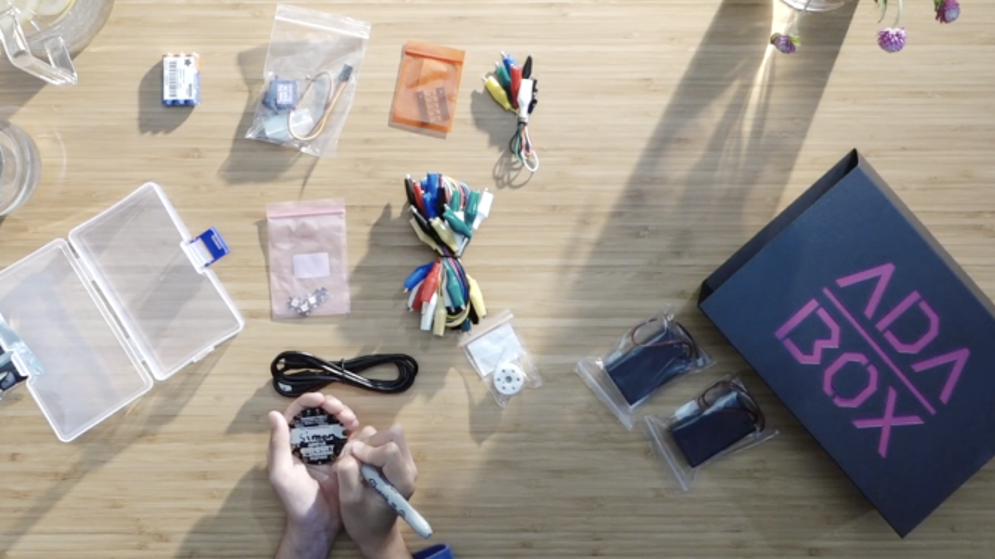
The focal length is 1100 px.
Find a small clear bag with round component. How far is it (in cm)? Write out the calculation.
Position in the image: (308, 79)
Edges: (290, 147), (326, 14)
Size in the image = √((326 - 290)² + (147 - 14)²) = 138 px
Physical size ≈ 10.9 cm
Depth = focal length · physical size / size in the image = 1100 · 10.9 / 138 = 86.9 cm
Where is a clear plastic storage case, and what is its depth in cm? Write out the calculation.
Position in the image: (109, 311)
Edges: (20, 364), (222, 240)
Size in the image = √((222 - 20)² + (364 - 240)²) = 237 px
Physical size ≈ 18.4 cm
Depth = focal length · physical size / size in the image = 1100 · 18.4 / 237 = 85.4 cm
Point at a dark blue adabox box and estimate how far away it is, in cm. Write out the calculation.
Position in the image: (879, 342)
Edges: (775, 217), (980, 467)
Size in the image = √((980 - 775)² + (467 - 217)²) = 323 px
Physical size ≈ 23.7 cm
Depth = focal length · physical size / size in the image = 1100 · 23.7 / 323 = 80.7 cm
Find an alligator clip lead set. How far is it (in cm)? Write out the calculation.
Position in the image: (448, 240)
Edges: (443, 176), (445, 330)
Size in the image = √((445 - 443)² + (330 - 176)²) = 154 px
Physical size ≈ 11.8 cm
Depth = focal length · physical size / size in the image = 1100 · 11.8 / 154 = 84.3 cm
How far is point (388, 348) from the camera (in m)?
0.852
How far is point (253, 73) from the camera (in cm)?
86.8
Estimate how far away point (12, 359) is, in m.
0.823
